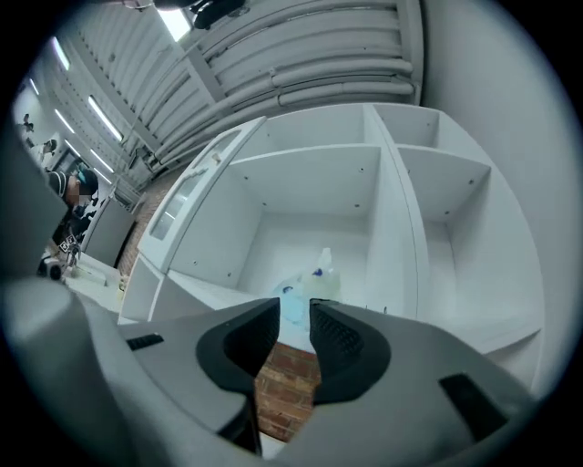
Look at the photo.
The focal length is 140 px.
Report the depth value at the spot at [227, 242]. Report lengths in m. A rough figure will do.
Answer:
0.38 m
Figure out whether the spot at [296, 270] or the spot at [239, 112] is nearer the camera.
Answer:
The spot at [296, 270]
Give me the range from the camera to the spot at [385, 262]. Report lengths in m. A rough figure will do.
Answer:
0.19 m
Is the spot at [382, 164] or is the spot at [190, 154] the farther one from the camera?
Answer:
The spot at [190, 154]
